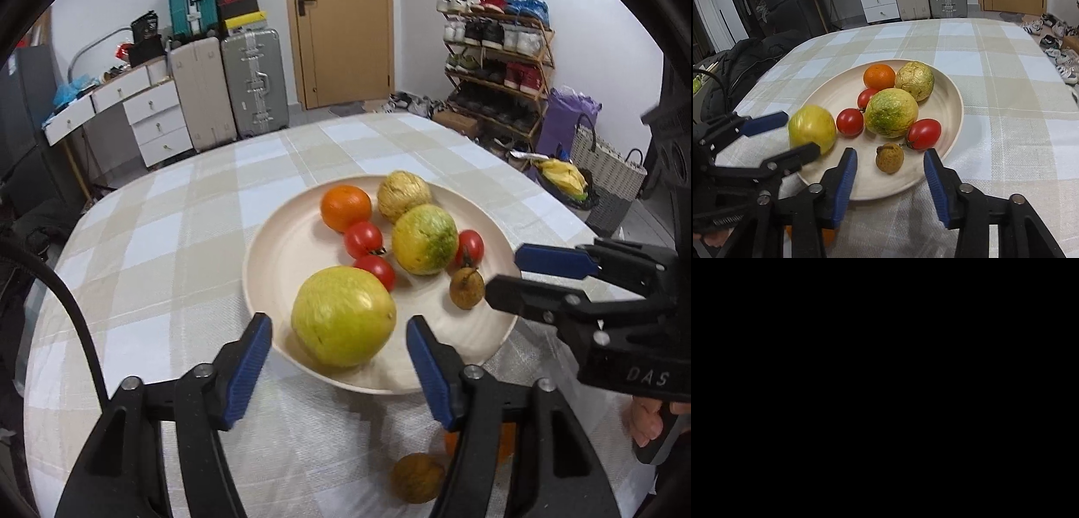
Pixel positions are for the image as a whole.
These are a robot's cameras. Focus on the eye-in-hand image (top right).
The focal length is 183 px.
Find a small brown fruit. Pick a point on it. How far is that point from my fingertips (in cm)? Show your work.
Where the fingertips would meet: at (891, 159), depth ≈ 12.9 cm
Small brown fruit: at (890, 158), depth ≈ 14.3 cm
Ahead = object depth - fingertip depth = 14.3 - 12.9 = 1.4 cm
Right of the fingertips ≈ -0.1 cm
Down from the fingertips ≈ 0.4 cm
Straight-line distance = √(ahead² + right² + down²) = √(1.4² + (-0.1)² + 0.4²) = 1.5 cm
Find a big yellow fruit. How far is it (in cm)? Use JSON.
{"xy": [812, 128], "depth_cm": 15.5}
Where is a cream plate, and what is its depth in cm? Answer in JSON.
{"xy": [953, 94], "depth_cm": 19.0}
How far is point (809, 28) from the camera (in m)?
2.20
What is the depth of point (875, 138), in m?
0.19
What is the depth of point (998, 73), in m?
0.23
